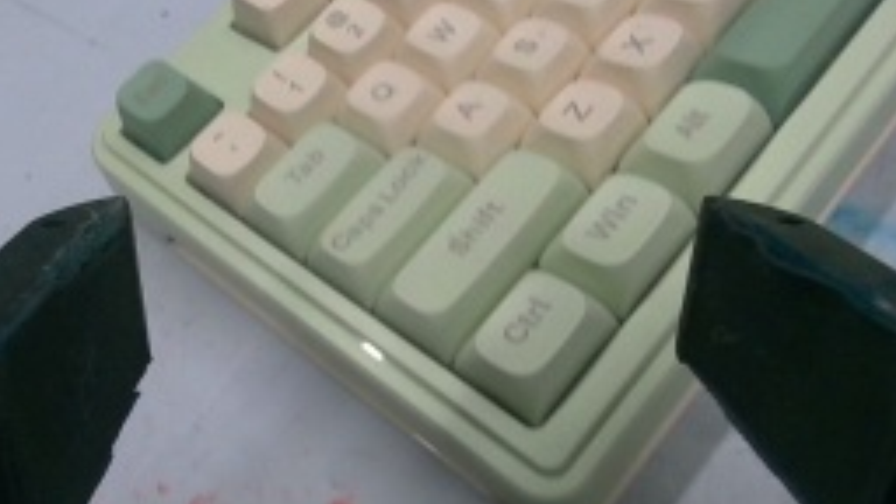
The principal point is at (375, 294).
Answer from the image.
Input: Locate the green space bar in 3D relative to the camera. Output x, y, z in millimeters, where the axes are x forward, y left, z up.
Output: (134, -72, 44)
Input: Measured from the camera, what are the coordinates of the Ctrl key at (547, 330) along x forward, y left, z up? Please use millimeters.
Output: (121, -27, -6)
